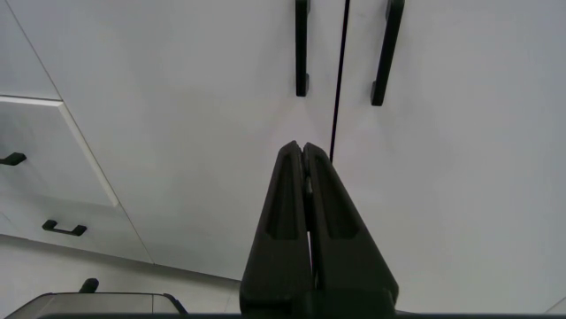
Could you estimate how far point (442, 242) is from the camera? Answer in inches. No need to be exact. 18 inches
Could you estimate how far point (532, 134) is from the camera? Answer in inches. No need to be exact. 12 inches
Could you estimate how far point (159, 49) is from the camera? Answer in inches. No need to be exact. 13 inches
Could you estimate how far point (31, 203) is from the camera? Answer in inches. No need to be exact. 25 inches
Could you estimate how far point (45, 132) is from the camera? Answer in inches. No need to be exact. 18 inches
